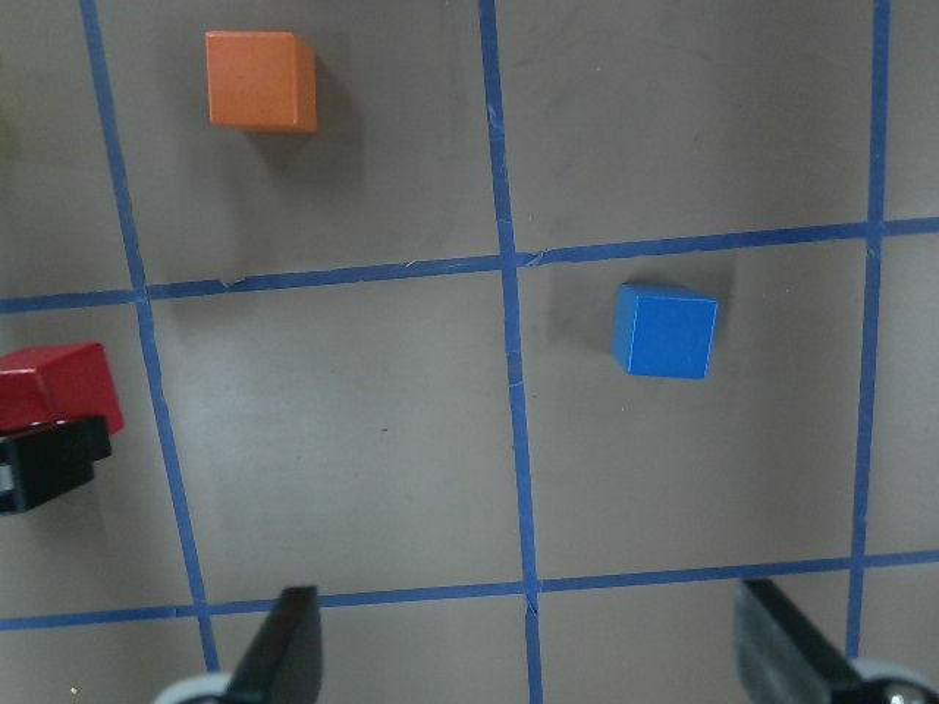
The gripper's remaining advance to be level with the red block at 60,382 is 20 cm.
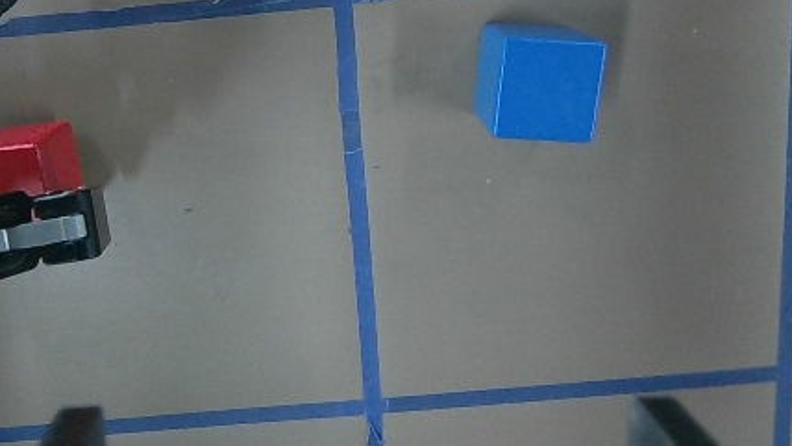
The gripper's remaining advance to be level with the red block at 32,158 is 25 cm.
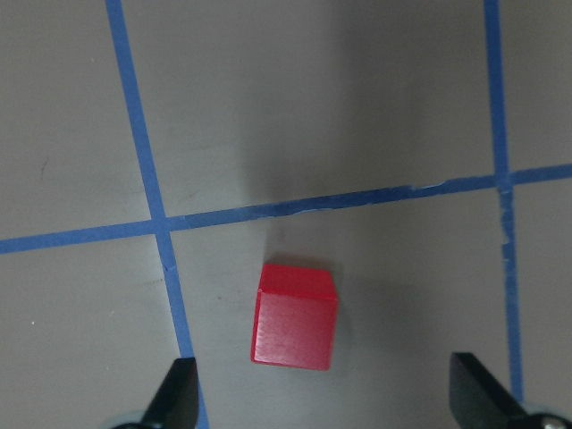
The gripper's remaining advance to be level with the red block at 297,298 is 8 cm.
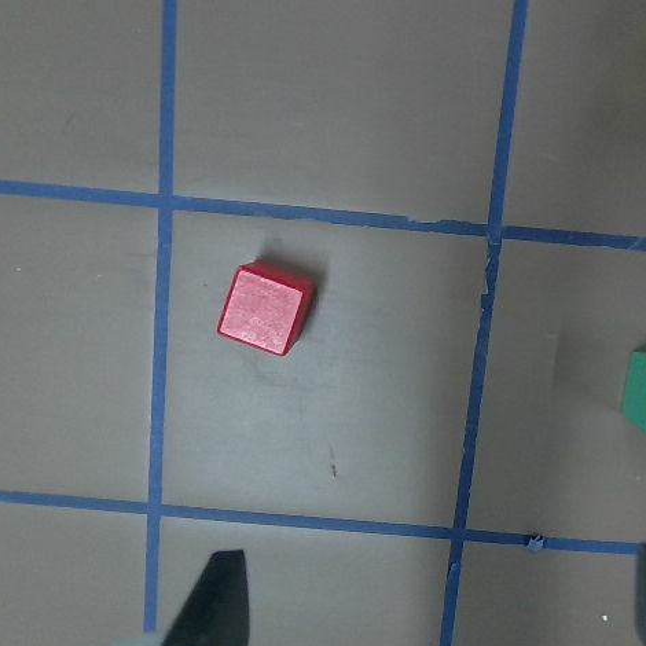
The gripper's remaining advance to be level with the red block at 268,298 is 27 cm.
